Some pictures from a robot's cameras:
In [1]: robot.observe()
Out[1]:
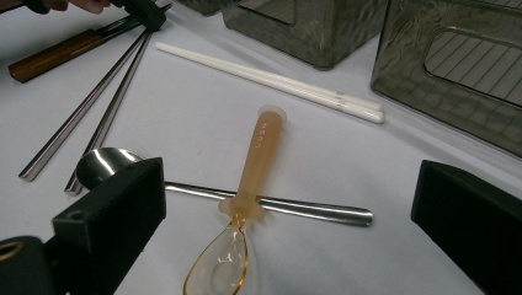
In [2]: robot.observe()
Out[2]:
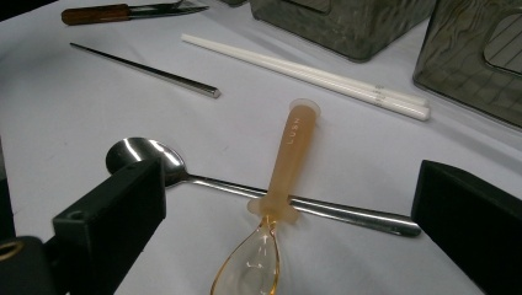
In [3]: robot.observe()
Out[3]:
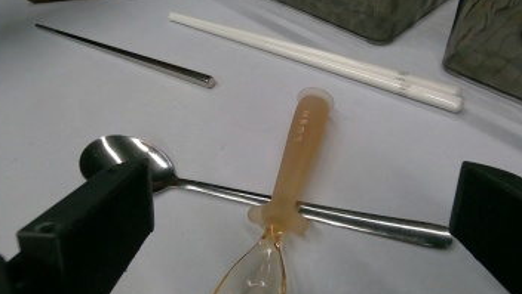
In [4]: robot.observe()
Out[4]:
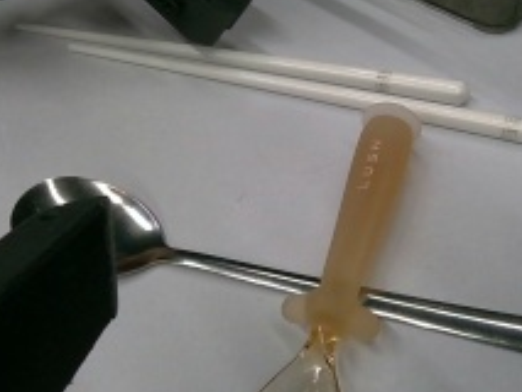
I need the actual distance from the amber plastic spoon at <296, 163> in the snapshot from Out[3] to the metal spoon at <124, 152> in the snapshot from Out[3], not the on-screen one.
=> 9.4 cm.
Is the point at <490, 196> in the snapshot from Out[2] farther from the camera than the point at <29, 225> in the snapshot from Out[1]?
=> Nope.
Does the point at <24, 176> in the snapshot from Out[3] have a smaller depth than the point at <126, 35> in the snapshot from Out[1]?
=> Yep.
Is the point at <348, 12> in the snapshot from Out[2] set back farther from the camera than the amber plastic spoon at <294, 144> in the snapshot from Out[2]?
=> Yep.
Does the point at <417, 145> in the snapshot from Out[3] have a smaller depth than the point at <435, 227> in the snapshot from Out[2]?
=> Nope.
